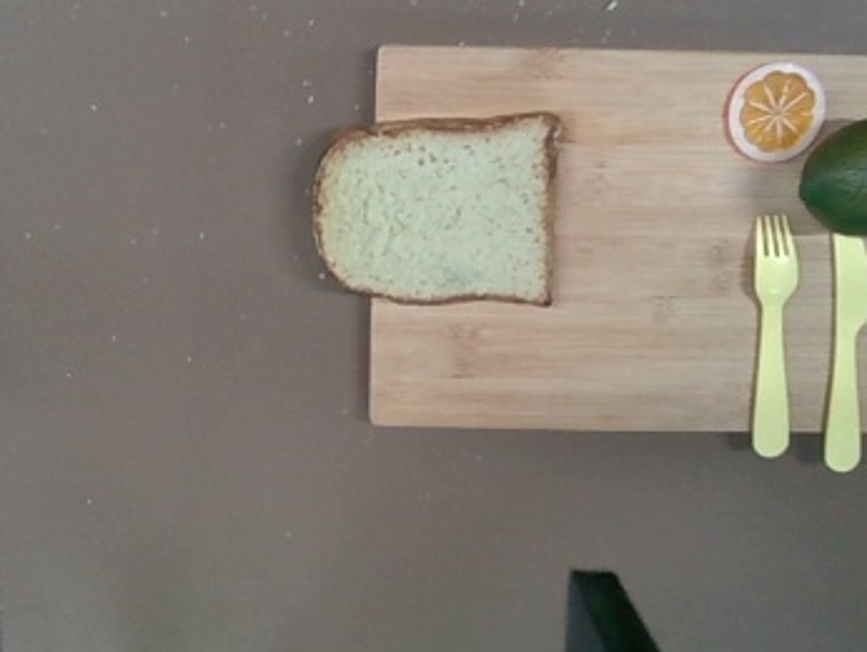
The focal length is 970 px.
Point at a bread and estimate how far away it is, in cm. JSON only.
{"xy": [434, 209], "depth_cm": 56.6}
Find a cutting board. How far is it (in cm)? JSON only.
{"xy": [640, 347], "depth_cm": 60.5}
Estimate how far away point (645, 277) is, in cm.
59.3
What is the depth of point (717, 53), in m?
0.560
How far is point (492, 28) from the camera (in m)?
0.573
